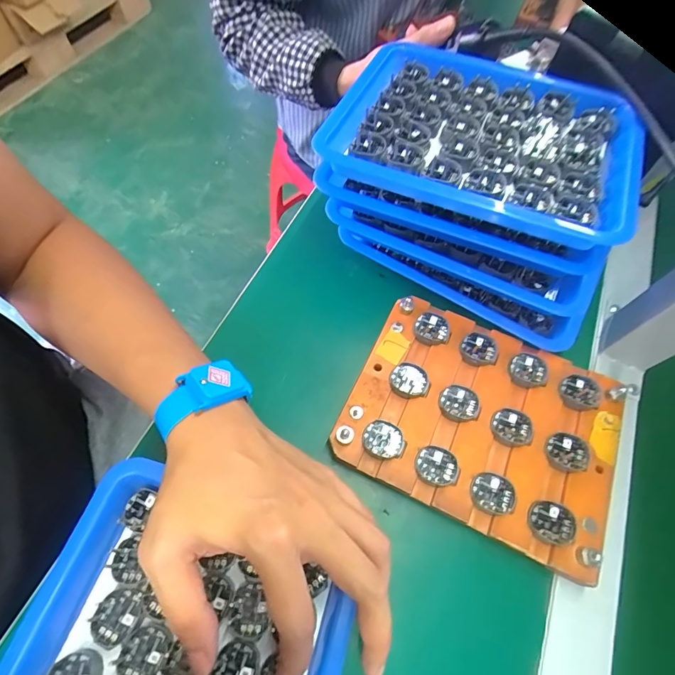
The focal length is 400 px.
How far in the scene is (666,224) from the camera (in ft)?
1.249

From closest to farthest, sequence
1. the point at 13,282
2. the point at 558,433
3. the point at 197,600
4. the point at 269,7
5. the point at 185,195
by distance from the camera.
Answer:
the point at 197,600 < the point at 558,433 < the point at 13,282 < the point at 269,7 < the point at 185,195

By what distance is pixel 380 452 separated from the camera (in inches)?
10.76

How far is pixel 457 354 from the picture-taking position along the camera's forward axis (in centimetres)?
31.5

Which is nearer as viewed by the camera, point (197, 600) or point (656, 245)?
point (197, 600)

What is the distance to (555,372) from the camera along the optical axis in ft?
1.006

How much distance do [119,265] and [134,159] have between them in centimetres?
167.0

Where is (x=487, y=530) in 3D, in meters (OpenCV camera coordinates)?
(0.097, 0.125, 0.258)

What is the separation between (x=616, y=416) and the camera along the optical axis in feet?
0.967

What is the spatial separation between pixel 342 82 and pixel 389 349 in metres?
0.342

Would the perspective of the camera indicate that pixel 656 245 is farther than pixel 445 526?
Yes

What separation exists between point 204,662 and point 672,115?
1.591 ft

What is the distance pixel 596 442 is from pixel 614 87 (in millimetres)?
277

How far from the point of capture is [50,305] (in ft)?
0.976

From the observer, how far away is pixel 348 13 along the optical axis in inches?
22.14

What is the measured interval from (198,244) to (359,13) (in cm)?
98.4

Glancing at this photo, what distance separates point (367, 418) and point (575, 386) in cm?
15.9

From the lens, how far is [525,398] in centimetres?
30.0

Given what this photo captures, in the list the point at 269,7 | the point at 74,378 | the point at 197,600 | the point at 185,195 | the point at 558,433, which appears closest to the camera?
the point at 197,600

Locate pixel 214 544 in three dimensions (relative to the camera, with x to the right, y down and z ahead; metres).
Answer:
(-0.062, 0.104, 0.201)

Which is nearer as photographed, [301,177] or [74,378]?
[74,378]

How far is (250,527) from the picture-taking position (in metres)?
0.197

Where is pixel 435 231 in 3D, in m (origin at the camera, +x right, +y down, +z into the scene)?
(0.070, -0.076, 0.286)
